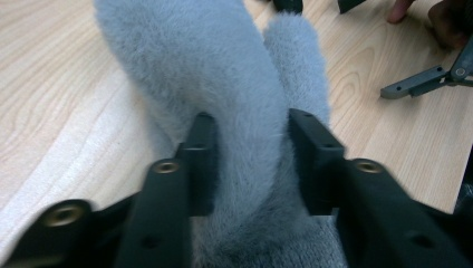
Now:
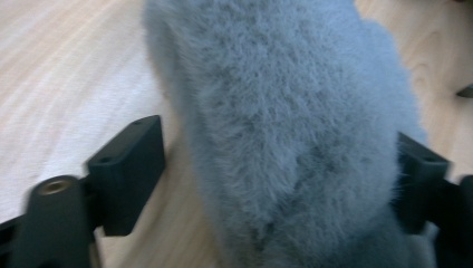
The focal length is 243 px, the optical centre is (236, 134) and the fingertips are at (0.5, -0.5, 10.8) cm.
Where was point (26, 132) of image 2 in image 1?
[50, 110]
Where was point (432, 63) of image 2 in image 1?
[363, 71]
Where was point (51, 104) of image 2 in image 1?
[67, 93]
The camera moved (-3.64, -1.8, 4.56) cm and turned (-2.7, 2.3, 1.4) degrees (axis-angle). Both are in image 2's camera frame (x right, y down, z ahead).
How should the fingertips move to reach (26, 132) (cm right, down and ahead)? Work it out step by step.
In image 1: (50, 110)
Lens distortion: small
With the camera's turn undone = (50, 110) rotated by (2.7, -2.3, -1.4) degrees = (32, 102)
Disparity in y = 102 − 132 = -30 px
Pixels from centre = 102 − 134 = -32 px
Depth = (focal length × move down − pixels from centre × move ahead) / disparity = (243 × (-1.8) − (-32) × 4.56) / (-30) = (-437.4 − (-145.92)) / (-30) = -291.48 / (-30) = 9.7 cm
Right of the camera = (x − centre x) × depth / focal length = (26 − 236) × 9.7 / 243 = -8.4 cm
Down from the camera = (y − centre y) × depth / focal length = (132 − 134) × 9.7 / 243 = -0.1 cm
Offset = (right, down, depth) − fingertips = (-8.4, -0.1, 9.7) − (0.5, -0.5, 10.8) = (-8.9, 0.4, -1.1) cm
Between the fingers? no
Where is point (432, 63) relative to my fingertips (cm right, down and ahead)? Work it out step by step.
In image 1: (363, 71)
Lens distortion: small
With the camera's turn undone = (363, 71) rotated by (2.7, -2.3, -1.4) degrees = (351, 57)
Disparity in x = 351 − 432 = -81 px
Pixels from centre = 351 − 236 = 115 px
Depth = (focal length × move right − pixels from centre × move ahead) / disparity = (243 × (-3.64) − 115 × 4.56) / (-81) = (-884.52 − 524.4) / (-81) = -1408.92 / (-81) = 17.4 cm
Right of the camera ≈ 14.2 cm
Down from the camera ≈ -5.2 cm
Offset = (right, down, depth) − fingertips = (14.2, -5.2, 17.4) − (0.5, -0.5, 10.8) = (13.7, -4.7, 6.6) cm
Between the fingers? no
